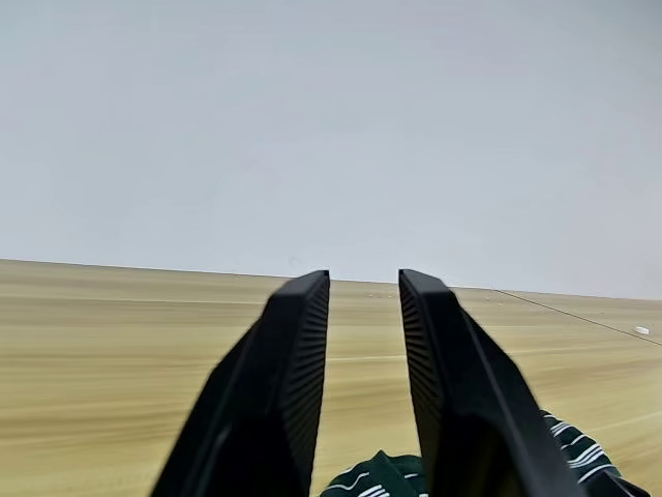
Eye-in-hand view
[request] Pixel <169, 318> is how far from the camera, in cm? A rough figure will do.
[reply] ~44cm
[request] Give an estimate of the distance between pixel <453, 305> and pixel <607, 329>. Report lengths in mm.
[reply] ~809mm
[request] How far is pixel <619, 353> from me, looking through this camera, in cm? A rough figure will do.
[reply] ~53cm
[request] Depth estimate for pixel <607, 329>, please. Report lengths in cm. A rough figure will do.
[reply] ~66cm
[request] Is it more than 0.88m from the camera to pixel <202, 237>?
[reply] no
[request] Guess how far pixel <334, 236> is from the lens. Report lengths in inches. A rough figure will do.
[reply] ~27in
